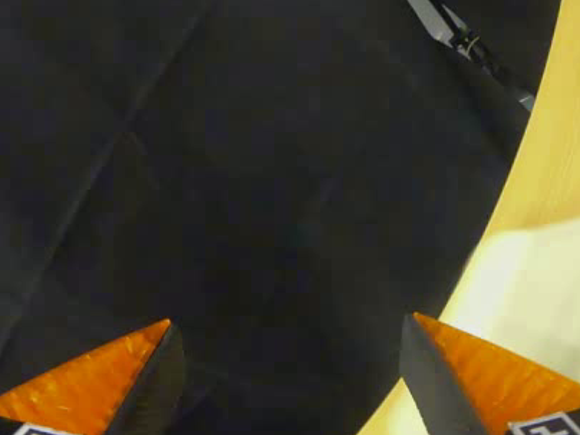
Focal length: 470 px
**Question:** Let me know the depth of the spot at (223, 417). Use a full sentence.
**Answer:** By my estimate, the spot at (223, 417) is 858 millimeters from the camera.

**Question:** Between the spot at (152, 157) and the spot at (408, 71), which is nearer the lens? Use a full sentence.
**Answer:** The spot at (408, 71) and the spot at (152, 157) differ in depth, and the closer of them is the spot at (152, 157).

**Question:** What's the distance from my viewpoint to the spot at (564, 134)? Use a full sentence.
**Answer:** The estimated depth of the spot at (564, 134) from the camera is 452 millimeters.

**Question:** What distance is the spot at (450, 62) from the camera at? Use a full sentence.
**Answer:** The range from the camera to the spot at (450, 62) is 880 millimeters.

